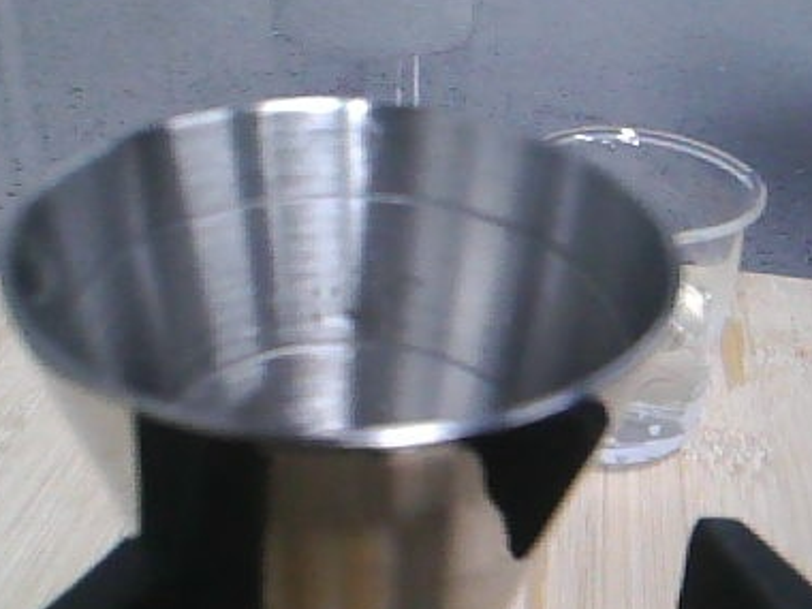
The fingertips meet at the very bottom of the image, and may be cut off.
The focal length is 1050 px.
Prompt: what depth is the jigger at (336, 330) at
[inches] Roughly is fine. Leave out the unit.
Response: 4

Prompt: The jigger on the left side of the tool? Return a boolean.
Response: True

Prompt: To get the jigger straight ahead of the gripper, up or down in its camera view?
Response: up

